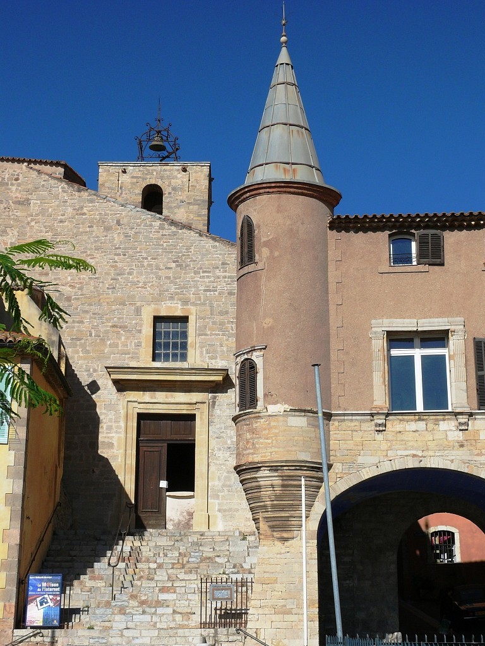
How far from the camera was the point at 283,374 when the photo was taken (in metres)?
19.8

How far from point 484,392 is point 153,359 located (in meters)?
10.0

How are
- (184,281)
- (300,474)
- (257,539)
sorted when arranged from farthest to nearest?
(184,281)
(257,539)
(300,474)

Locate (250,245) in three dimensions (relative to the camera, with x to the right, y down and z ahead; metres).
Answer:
(0.17, -1.70, 21.06)

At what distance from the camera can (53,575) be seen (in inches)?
739

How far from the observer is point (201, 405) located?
2581 cm

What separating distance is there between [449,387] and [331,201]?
4.85 m

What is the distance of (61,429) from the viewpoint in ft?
82.2

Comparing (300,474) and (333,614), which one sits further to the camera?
(333,614)

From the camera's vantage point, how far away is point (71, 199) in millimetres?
27859

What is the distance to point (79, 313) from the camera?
26672mm

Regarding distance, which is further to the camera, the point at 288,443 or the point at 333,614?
the point at 333,614

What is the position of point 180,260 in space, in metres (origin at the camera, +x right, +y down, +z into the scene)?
(-1.74, -1.75, 27.06)

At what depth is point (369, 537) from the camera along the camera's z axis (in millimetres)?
24250

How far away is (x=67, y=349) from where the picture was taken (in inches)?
1035

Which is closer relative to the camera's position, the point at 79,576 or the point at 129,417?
the point at 79,576

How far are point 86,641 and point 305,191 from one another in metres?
10.3

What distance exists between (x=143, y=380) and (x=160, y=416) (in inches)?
47.2

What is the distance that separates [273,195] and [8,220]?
1019 centimetres

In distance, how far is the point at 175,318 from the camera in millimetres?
26672

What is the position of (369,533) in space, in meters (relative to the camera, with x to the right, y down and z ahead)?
(3.21, 5.33, 24.30)

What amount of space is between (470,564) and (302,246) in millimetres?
20230

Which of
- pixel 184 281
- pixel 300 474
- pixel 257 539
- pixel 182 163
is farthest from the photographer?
pixel 182 163
